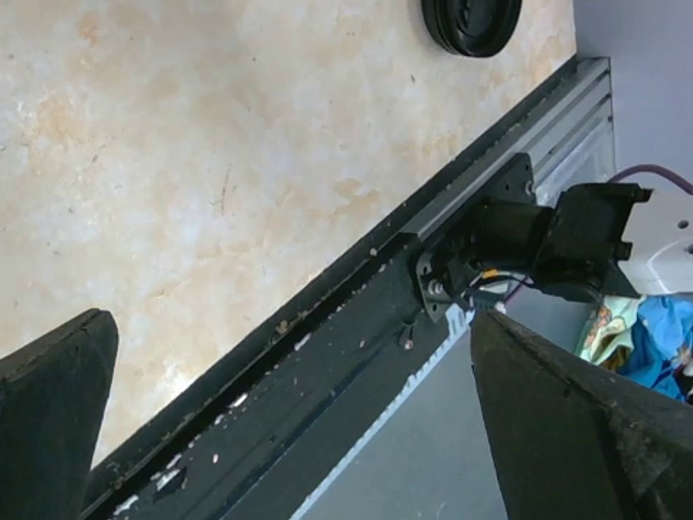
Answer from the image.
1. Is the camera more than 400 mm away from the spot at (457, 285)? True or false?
true
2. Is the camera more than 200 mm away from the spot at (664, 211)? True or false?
true
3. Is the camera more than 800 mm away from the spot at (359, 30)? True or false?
false
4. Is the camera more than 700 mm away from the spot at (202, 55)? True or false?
false
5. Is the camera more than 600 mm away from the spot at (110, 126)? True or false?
false
